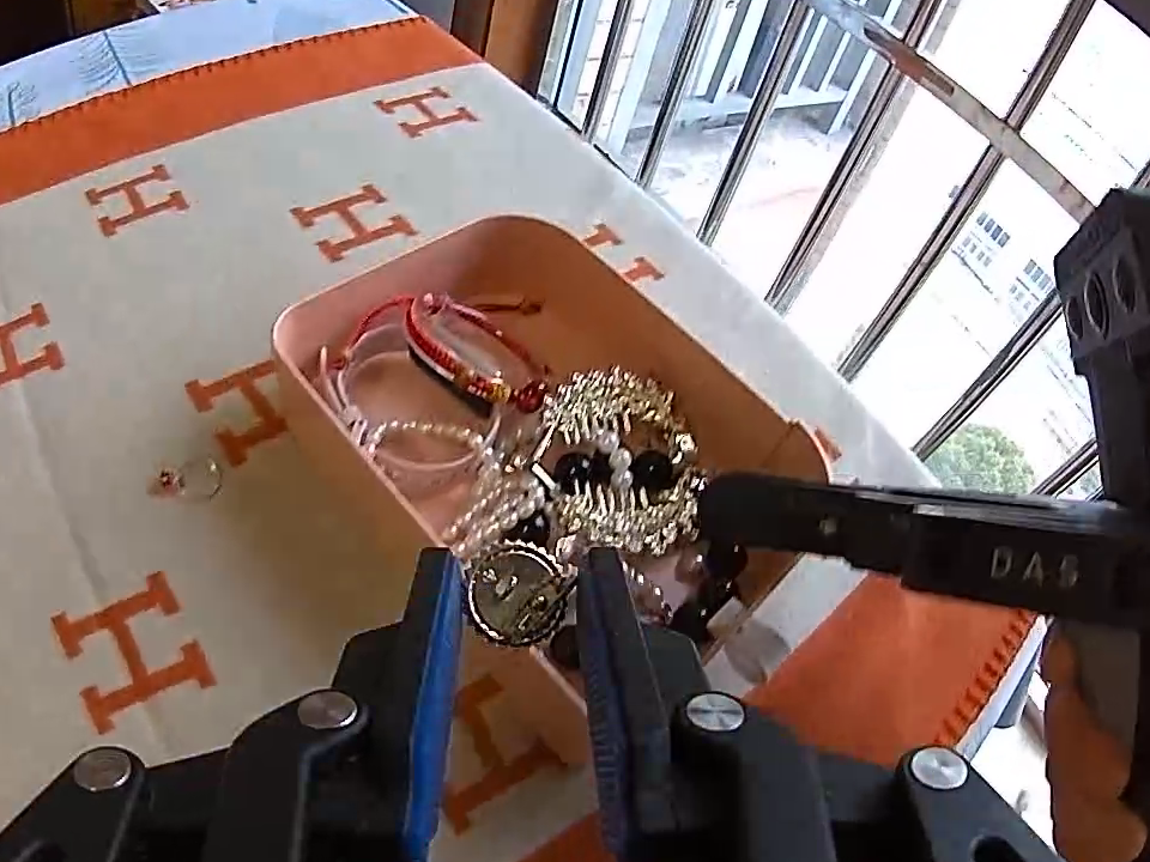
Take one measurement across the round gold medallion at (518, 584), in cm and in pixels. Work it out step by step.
Real size ~ 1.8 cm
Endpoints: (512, 646), (522, 545)
Size in pixels = sqrt((522 - 512)**2 + (646 - 545)**2) = 101 px
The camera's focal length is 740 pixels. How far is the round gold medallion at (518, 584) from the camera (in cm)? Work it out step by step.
Depth = focal length * real size / size in pixels = 740 * 1.8 / 101 = 13.2 cm
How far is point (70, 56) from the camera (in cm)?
41.4
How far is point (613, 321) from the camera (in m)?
0.29
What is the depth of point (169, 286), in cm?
30.3
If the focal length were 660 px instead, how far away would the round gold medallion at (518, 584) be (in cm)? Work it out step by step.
Depth = focal length * real size / size in pixels = 660 * 1.8 / 101 = 11.8 cm
